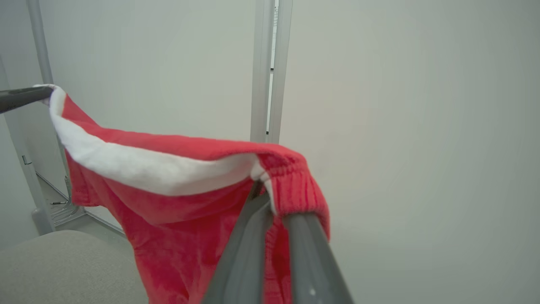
Query: does the camera sit more than 71 cm from the surface at column 331, row 20
Result: No.
Query: So which is further, the surface at column 241, row 85 or the surface at column 430, row 77?
Result: The surface at column 241, row 85.
Query: What's the distance between the surface at column 331, row 20 and the surface at column 201, row 37?
Result: About 31.5 cm.
Query: Tell me how far into the scene the surface at column 405, row 118 sits, measured from the camera.
Result: About 39.0 cm.
Query: What depth would a depth sensor at the camera report for the surface at column 201, row 37?
Result: About 51.9 cm.
Query: From this vantage point, how far off is the surface at column 435, row 281?
Result: About 43.5 cm.
